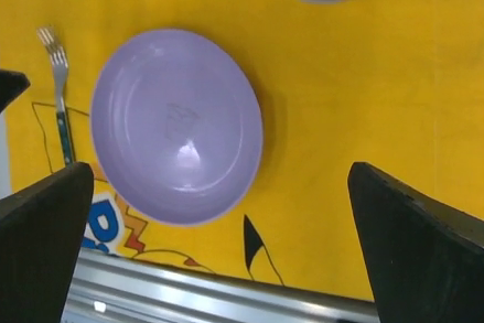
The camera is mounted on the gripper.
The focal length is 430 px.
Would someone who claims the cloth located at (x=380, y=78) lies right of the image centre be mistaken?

No.

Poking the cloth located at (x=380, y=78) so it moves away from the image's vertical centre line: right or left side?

Left.

